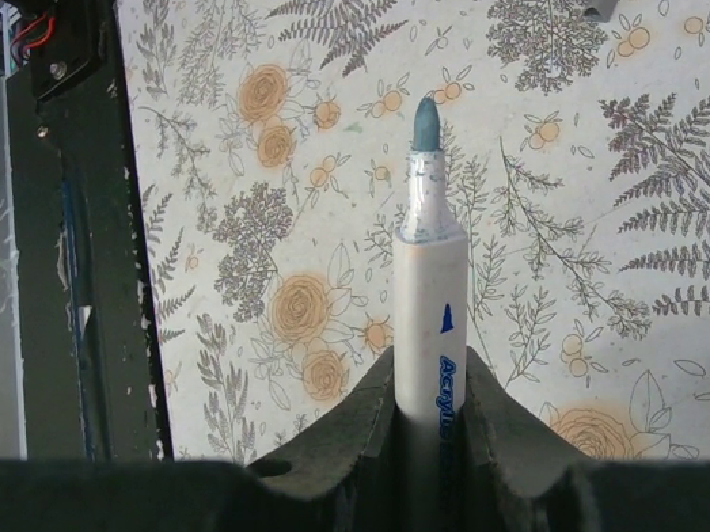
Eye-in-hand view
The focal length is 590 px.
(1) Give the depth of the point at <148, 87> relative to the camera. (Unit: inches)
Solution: roughly 17.8in
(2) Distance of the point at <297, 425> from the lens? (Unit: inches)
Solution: roughly 12.6in
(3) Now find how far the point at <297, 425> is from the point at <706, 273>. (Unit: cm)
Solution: roughly 21.7cm
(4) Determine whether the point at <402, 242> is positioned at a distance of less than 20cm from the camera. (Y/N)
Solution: Y
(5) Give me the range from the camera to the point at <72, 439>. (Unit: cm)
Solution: roughly 40.4cm
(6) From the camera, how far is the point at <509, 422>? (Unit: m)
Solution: roughly 0.091m
